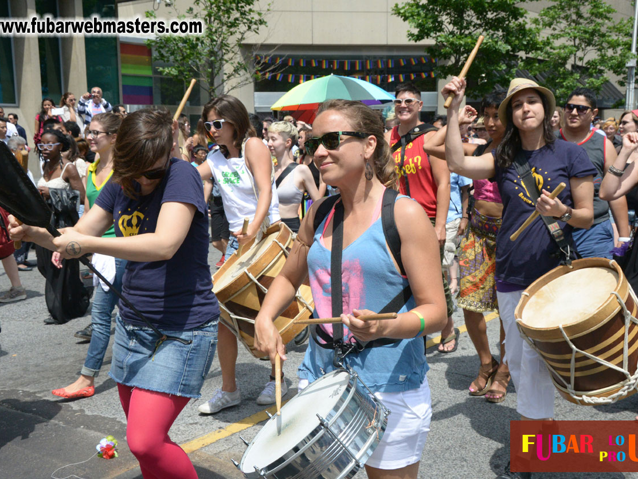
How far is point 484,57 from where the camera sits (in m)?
24.4

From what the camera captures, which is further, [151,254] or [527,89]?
[527,89]

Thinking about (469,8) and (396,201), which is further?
(469,8)

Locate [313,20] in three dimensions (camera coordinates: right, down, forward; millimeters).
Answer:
(-228, -9650, 28329)

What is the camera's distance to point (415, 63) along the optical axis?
29.4 m

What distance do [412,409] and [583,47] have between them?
31044 millimetres

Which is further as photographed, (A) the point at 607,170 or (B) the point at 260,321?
(A) the point at 607,170

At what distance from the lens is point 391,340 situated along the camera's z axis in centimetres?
234

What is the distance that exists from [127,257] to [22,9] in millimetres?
18441

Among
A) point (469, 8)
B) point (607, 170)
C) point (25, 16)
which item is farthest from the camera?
point (469, 8)

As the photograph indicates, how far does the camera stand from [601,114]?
3415 centimetres

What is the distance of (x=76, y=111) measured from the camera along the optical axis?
16423 mm

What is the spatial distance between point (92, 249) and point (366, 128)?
1.15m

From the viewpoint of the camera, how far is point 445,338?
18.6 feet

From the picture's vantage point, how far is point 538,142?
364 cm

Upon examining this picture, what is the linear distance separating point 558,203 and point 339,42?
26.6 m

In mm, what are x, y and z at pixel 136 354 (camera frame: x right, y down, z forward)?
(-823, 518, 2897)

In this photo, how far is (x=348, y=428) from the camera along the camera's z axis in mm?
2029

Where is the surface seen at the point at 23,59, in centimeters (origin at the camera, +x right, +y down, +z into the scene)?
(-825, -500, 1790)

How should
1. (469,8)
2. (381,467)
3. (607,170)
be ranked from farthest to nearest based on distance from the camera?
(469,8) > (607,170) > (381,467)

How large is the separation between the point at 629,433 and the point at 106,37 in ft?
69.9

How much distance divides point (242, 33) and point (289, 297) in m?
17.3

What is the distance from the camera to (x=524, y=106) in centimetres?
356
